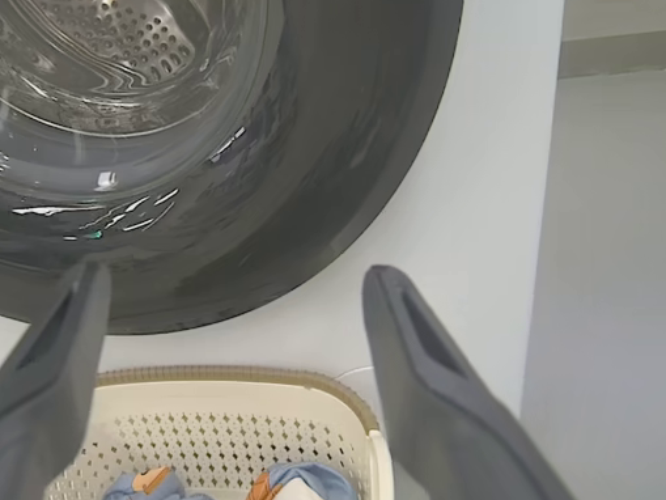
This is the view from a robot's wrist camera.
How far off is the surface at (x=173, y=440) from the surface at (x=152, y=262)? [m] 0.219 m
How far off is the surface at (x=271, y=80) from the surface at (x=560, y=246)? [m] 0.577 m
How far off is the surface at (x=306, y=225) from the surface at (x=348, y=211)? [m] 0.028 m
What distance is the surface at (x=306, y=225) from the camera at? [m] 0.387 m
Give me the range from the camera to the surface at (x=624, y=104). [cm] 112.4 cm
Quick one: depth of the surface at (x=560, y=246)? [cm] 84.7 cm
